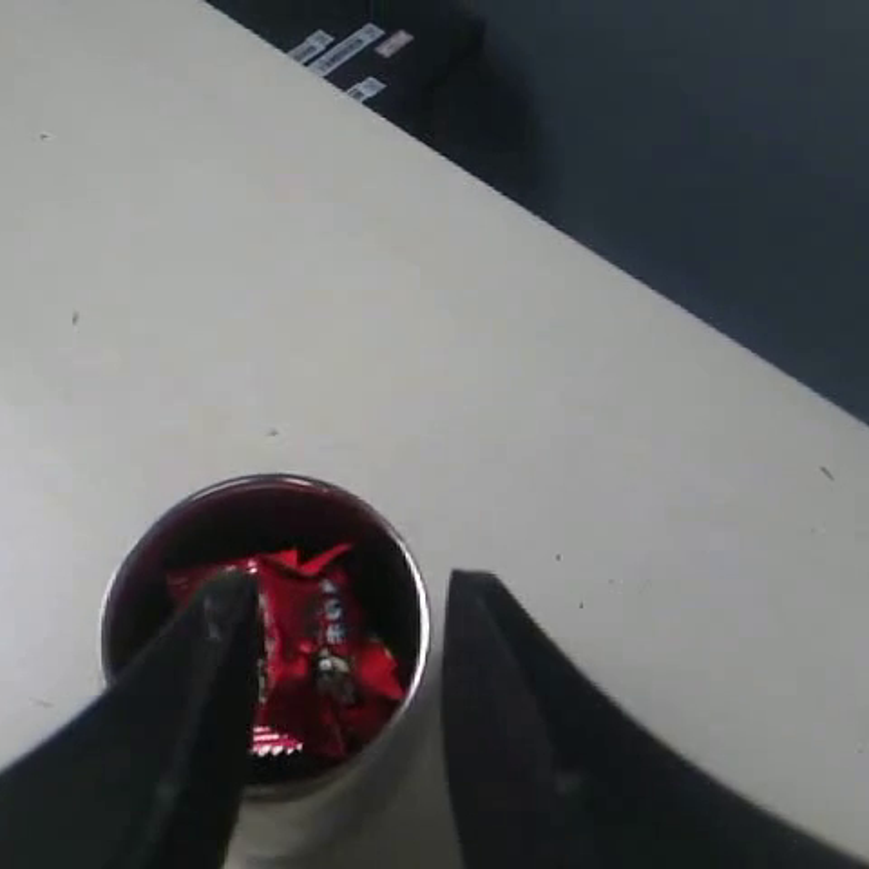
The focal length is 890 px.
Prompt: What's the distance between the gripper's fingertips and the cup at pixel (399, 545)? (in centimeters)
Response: 6.7 centimeters

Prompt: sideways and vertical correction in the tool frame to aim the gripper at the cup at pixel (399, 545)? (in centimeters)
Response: right by 1.0 centimeters, down by 2.2 centimeters

